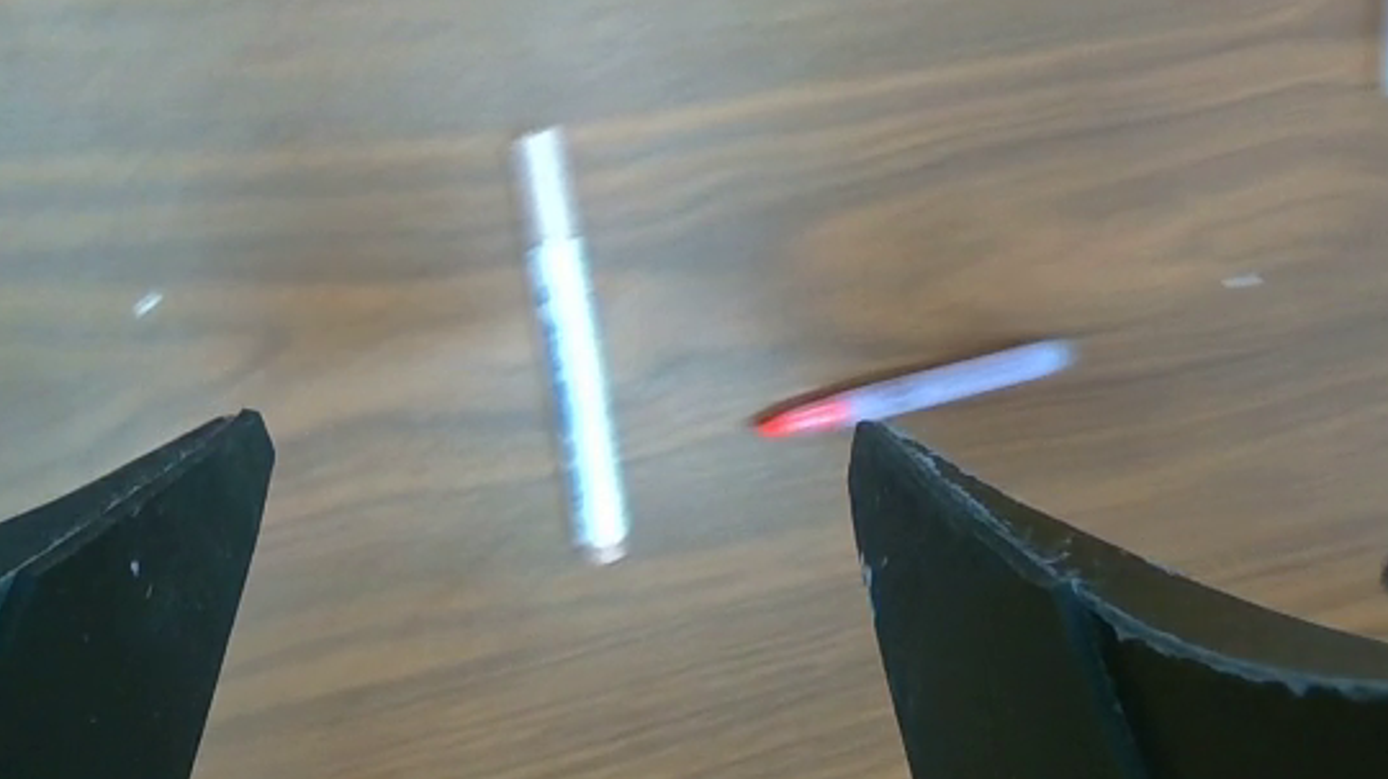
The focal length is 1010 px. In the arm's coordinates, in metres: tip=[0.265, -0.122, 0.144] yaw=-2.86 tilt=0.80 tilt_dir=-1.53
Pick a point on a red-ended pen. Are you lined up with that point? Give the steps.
Red-ended pen: pixel (916, 392)
Spot straight below the gripper: (458, 330)
Offset right in the image ≈ 0.139 m
Offset up in the image ≈ -0.021 m
Image right, in the arm's axes = (cos(yaw), sin(yaw)) = (cos(-2.86), sin(-2.86)) = (-0.961, -0.278)
Image up, in the arm's axes = (-sin(yaw), cos(yaw)) = (0.278, -0.961)
Move = offset right · image right + offset up · image up = 0.139 · (-0.961, -0.278) + (-0.021) · (0.278, -0.961) = (-0.139, -0.018) m
New position = tip + move = (0.265, -0.122) + (-0.139, -0.018) = (0.126, -0.140) m
Distance to move = √((-0.139)² + (-0.018)²) = 0.140 m
Lined up (within 0.02 m)? 0.140 ≥ 0.02, so no
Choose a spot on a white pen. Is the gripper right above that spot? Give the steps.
White pen: pixel (566, 348)
Spot straight below the gripper: (458, 330)
Offset right in the image ≈ 0.029 m
Offset up in the image ≈ -0.005 m
Image right, in the arm's axes = (cos(yaw), sin(yaw)) = (cos(-2.86), sin(-2.86)) = (-0.961, -0.278)
Image up, in the arm's axes = (-sin(yaw), cos(yaw)) = (0.278, -0.961)
Move = offset right · image right + offset up · image up = 0.029 · (-0.961, -0.278) + (-0.005) · (0.278, -0.961) = (-0.029, -0.003) m
New position = tip + move = (0.265, -0.122) + (-0.029, -0.003) = (0.236, -0.125) m
Distance to move = √((-0.029)² + (-0.003)²) = 0.029 m
Lined up (within 0.02 m)? 0.029 ≥ 0.02, so no
